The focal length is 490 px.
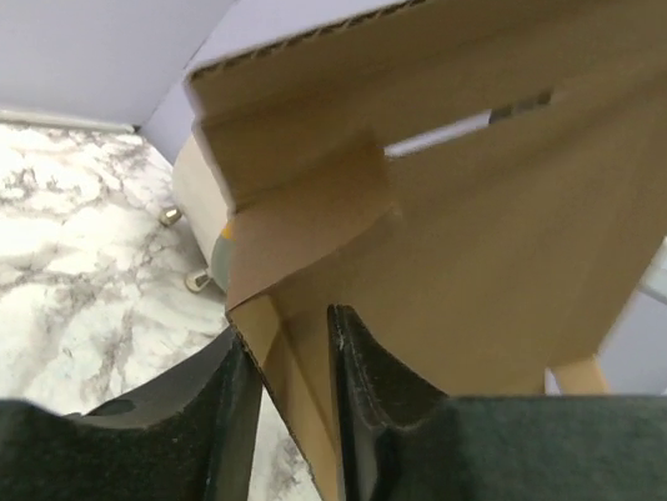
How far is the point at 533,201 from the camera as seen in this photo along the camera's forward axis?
193 mm

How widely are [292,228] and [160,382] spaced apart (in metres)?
0.057

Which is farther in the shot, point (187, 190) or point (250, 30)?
point (250, 30)

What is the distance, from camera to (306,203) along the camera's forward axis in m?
0.134

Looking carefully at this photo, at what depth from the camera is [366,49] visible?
0.391 ft

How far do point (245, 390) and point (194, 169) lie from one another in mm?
542

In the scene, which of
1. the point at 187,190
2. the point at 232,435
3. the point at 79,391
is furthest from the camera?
the point at 187,190

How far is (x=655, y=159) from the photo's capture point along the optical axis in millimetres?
185

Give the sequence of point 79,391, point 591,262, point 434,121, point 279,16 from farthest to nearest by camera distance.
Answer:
point 279,16
point 79,391
point 591,262
point 434,121

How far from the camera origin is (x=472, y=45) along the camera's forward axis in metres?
0.126

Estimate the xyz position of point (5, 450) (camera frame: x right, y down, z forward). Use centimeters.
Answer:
(-2.2, 1.3, 3.2)

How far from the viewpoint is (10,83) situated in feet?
1.904

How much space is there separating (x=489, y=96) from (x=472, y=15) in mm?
26

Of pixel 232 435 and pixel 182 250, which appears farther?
pixel 182 250

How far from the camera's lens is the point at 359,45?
0.118m

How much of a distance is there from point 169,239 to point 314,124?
56.5 cm

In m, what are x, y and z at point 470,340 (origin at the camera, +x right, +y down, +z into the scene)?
(0.063, 0.041, 0.227)

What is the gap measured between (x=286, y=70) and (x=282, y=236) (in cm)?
4.2

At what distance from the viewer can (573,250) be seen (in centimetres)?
22.5

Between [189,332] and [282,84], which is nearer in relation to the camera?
[282,84]

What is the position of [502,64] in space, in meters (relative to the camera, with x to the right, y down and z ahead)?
(0.046, -0.050, 0.133)

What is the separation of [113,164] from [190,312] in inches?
10.82

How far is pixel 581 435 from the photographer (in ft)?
0.105
